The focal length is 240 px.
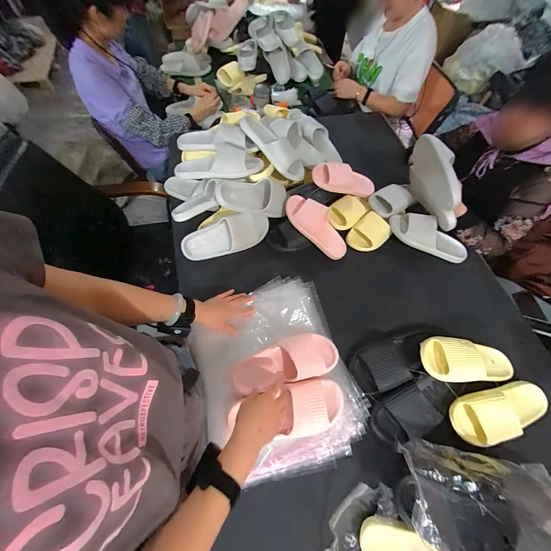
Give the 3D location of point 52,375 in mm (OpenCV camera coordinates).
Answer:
(-189, 85, 206)

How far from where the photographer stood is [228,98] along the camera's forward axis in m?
1.246

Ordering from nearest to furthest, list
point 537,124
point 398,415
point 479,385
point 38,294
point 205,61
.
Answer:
1. point 38,294
2. point 398,415
3. point 479,385
4. point 537,124
5. point 205,61

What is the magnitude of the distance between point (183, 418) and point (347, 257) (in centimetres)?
61.5

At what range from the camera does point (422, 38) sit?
105.4 cm

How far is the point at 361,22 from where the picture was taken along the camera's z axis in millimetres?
1617

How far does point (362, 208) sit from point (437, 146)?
10.39 inches

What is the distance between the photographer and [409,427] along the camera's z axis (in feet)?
1.799

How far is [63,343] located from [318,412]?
492 mm

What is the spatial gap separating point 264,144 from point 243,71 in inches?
33.41

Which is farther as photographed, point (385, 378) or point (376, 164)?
point (376, 164)

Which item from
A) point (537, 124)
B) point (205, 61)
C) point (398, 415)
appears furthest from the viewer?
point (205, 61)

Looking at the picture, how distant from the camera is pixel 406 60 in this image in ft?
3.656

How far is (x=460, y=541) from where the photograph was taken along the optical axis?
1.232 ft

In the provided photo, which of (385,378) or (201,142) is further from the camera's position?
(201,142)

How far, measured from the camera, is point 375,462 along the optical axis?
0.542 meters

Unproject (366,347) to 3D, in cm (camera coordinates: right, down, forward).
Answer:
(24.0, 19.0, 64.3)

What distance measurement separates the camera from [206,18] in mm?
1338

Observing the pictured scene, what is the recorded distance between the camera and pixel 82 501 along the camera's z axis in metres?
0.189

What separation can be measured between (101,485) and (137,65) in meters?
1.652

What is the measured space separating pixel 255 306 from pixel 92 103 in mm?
1083

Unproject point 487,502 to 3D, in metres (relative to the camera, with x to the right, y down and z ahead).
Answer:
(0.367, 0.392, 0.420)

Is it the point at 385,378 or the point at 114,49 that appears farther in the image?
the point at 114,49
